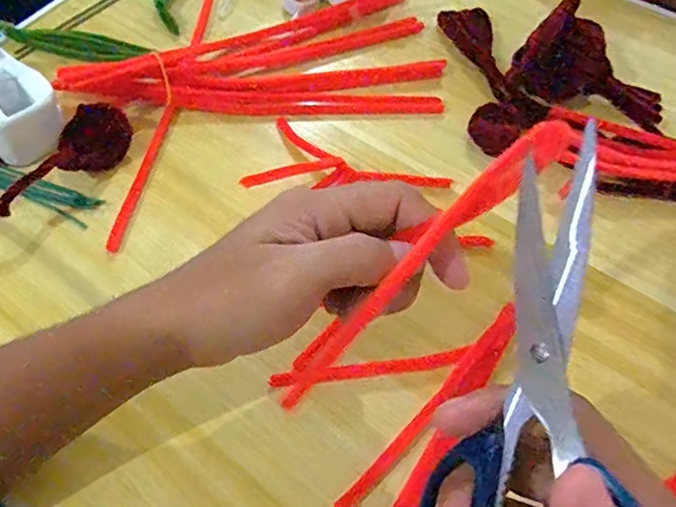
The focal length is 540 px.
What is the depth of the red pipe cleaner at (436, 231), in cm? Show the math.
Opposite edges: (283, 397), (568, 128)
Physical span ≈ 15.2 cm
Apparent span = √((568 - 283)² + (397 - 128)²) = 392 px
Distance = focal length × physical span / apparent span = 540 × 15.2 / 392 = 20.9 cm
